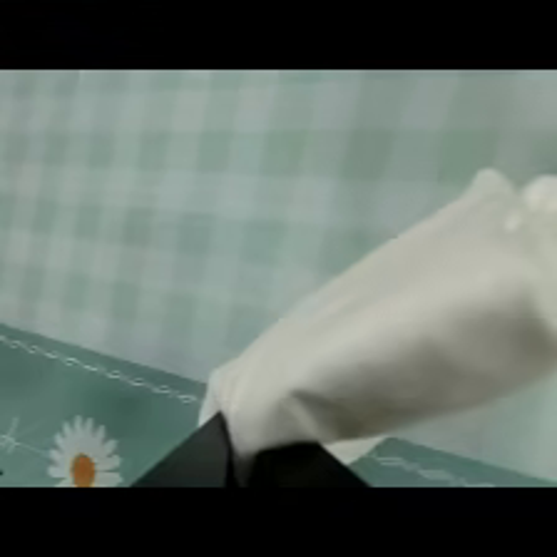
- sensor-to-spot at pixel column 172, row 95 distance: 58cm
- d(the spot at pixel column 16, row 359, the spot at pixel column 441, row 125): 56cm
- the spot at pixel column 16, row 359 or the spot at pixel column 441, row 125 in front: The spot at pixel column 441, row 125
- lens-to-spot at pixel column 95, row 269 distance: 64cm
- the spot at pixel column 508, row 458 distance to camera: 40cm
